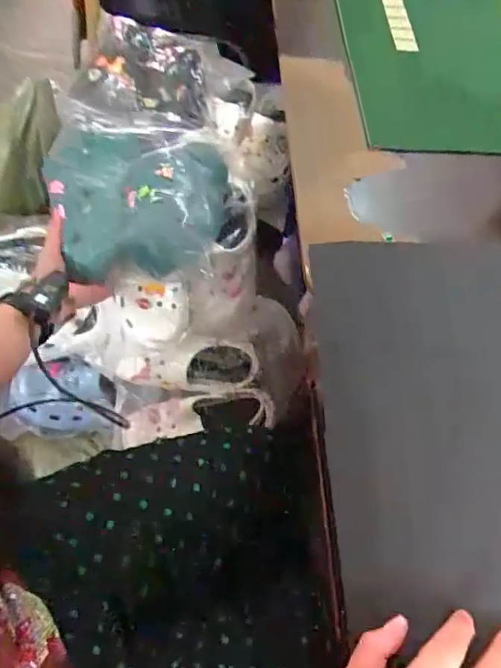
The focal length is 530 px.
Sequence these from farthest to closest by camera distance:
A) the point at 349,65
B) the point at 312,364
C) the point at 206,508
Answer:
the point at 349,65 > the point at 312,364 > the point at 206,508

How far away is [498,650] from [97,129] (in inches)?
27.35

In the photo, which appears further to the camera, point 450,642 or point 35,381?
point 35,381

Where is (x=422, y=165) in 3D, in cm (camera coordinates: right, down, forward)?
(25.5, -24.9, 79.1)

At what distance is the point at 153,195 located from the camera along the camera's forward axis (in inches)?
26.38

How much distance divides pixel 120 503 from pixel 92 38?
3.066 feet

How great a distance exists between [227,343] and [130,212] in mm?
261

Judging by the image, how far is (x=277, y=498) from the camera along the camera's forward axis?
56.3 cm

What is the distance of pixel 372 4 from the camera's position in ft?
3.119

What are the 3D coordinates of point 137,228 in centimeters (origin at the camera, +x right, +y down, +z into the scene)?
(-14.3, -13.3, 67.5)

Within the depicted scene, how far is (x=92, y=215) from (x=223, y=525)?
1.373 ft

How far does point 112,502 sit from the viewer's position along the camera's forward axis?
550 millimetres

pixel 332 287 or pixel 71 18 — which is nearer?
pixel 332 287

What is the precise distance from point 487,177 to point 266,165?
13.93 inches

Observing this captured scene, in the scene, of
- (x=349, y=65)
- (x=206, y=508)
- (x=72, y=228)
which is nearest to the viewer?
(x=206, y=508)

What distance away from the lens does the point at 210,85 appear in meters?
0.933

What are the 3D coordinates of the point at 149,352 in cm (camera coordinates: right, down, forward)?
(-15.5, 2.8, 82.0)

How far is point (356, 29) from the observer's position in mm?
1018

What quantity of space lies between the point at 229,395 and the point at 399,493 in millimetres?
291

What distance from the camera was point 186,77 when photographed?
0.873 metres

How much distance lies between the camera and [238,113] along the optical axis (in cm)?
93.2

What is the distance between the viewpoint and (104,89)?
0.836 metres

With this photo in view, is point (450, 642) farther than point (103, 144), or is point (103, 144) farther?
point (103, 144)
